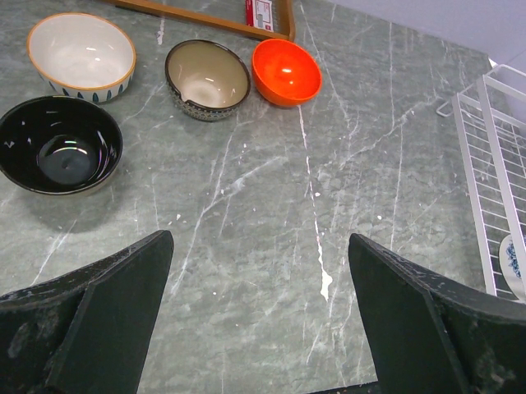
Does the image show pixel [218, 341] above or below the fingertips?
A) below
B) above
A
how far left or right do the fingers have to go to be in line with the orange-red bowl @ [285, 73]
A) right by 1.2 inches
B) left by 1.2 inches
A
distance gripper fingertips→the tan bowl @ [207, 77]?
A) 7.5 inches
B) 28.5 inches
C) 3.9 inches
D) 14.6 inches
D
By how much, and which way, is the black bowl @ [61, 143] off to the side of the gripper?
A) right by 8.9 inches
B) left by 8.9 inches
B
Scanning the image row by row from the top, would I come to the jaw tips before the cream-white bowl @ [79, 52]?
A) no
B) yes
A
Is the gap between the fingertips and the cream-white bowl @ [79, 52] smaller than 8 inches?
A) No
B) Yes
A
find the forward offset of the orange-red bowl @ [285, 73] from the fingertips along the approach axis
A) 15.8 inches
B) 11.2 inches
A
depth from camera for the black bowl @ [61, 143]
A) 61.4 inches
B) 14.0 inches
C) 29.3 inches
B
